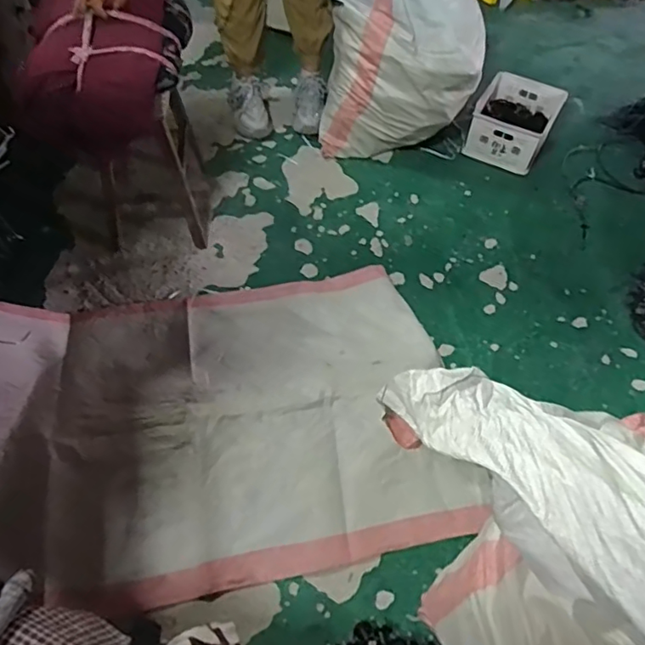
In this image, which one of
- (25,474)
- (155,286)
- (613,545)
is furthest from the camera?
(155,286)

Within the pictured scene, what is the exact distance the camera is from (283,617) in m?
0.996

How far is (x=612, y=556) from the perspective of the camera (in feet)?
1.654

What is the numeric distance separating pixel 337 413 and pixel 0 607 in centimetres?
80.1

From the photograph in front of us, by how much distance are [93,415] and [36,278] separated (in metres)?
0.328

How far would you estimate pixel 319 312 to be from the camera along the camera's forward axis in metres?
1.355

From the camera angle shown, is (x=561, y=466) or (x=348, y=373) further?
(x=348, y=373)

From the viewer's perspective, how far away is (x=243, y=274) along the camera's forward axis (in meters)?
1.419

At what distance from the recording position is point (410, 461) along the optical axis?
1166 millimetres

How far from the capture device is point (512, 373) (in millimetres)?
1307

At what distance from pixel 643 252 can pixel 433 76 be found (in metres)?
0.727

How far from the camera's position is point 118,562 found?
1.031 m

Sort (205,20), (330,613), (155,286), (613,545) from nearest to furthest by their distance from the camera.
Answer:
(613,545) → (330,613) → (155,286) → (205,20)

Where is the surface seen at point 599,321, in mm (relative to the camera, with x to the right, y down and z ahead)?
(696, -2, 1385)

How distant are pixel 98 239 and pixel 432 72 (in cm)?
96.9

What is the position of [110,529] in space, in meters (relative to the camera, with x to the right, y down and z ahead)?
(-0.411, 0.400, 1.059)

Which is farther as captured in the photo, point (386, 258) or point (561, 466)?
point (386, 258)

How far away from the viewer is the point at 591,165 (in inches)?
66.45

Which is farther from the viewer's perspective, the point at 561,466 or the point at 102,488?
the point at 102,488

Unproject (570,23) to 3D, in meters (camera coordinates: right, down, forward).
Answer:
(0.992, -1.198, 2.181)

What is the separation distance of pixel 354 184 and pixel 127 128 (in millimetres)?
695

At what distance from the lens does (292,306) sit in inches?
53.98

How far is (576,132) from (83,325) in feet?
5.271
